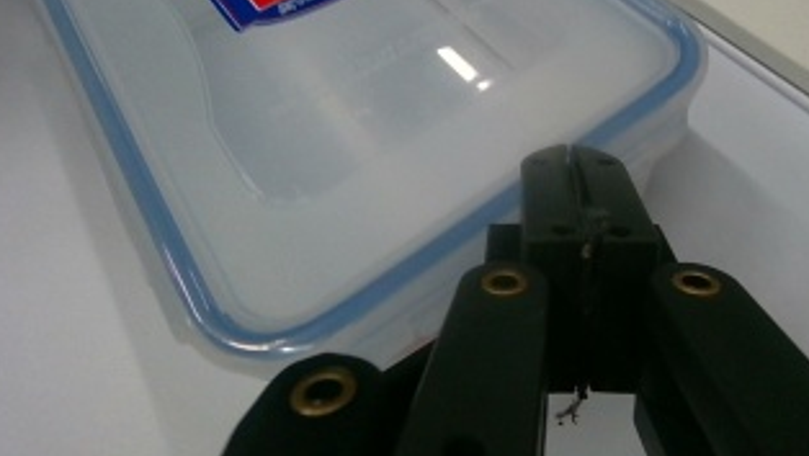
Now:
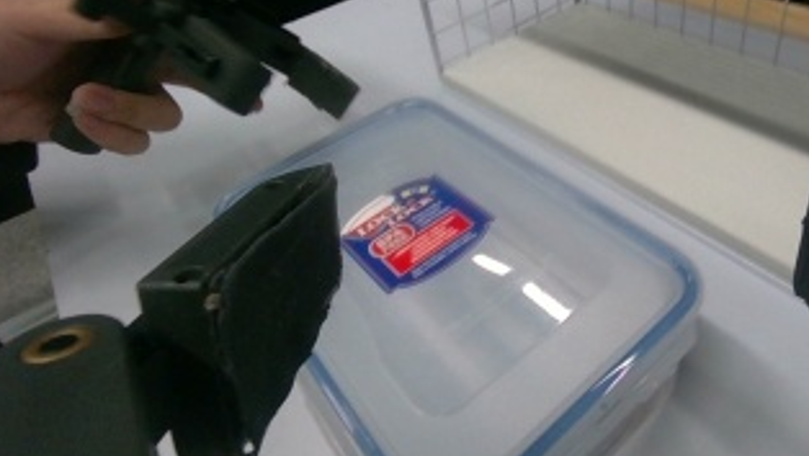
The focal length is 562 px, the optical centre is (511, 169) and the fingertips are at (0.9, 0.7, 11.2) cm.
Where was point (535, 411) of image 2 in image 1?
[425, 206]
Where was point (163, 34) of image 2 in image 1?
out of view
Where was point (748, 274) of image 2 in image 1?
[754, 80]
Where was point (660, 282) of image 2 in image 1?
[644, 47]
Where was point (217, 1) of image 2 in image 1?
out of view
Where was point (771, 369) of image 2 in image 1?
[764, 194]
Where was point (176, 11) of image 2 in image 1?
out of view
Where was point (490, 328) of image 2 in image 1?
[378, 89]
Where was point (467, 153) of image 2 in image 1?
out of view
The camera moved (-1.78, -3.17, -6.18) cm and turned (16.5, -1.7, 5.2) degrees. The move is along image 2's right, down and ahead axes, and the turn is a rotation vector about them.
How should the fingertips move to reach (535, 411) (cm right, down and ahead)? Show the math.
Same point in image 1: (425, 206)
Lens distortion: small
With the camera's turn undone = (425, 206) rotated by (-16.5, 1.7, -5.2) degrees = (449, 383)
Disparity in x = 449 − 535 = -86 px
Pixels from centre = 449 − 511 = -62 px
Depth = (focal length × move right − pixels from centre × move ahead) ÷ disparity = (562 × (-1.78) − (-62) × (-6.18)) ÷ (-86) = (-1000.36 − 383.16) ÷ (-86) = -1383.52 ÷ (-86) = 16.1 cm
Right of the camera = (x − centre x) × depth ÷ focal length = (535 − 511) × 16.1 ÷ 562 = 0.7 cm
Down from the camera = (y − centre y) × depth ÷ focal length = (411 − 169) × 16.1 ÷ 562 = 6.9 cm
Offset = (right, down, depth) − fingertips = (0.7, 6.9, 16.1) − (0.9, 0.7, 11.2) = (-0.2, 6.2, 4.9) cm
Would the fingertips close on that exact spot? no
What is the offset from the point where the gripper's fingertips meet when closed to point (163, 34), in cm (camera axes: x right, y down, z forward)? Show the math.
Same point in image 1: out of view, so can't triangulate
Estimated depth ≈ 23.9 cm
Right of the camera ≈ -15.0 cm
Down from the camera ≈ -5.8 cm
Offset = (right, down, depth) − fingertips = (-15.0, -5.8, 23.9) − (0.9, 0.7, 11.2) = (-15.9, -6.5, 12.7) cm
Would the fingertips close on that exact spot? no
